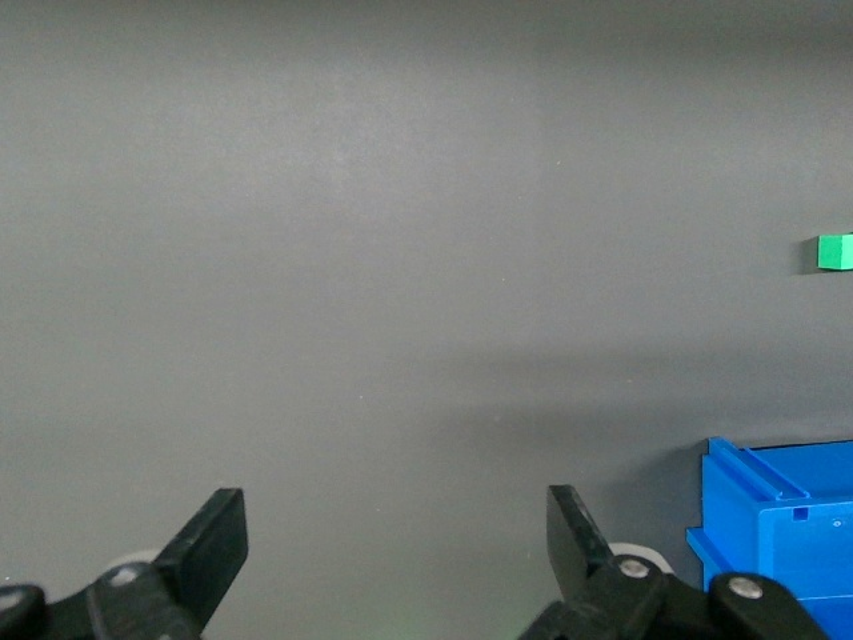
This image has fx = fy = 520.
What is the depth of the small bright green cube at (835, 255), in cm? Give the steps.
Actual span ≈ 3.6 cm
Opposite edges: (835, 235), (835, 270)
Apparent span = 270 - 235 = 35 px
Distance = focal length · actual span / apparent span = 520 · 3.6 / 35 = 53.5 cm
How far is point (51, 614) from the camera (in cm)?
10.1
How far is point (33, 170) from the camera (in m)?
0.56
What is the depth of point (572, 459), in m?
0.60
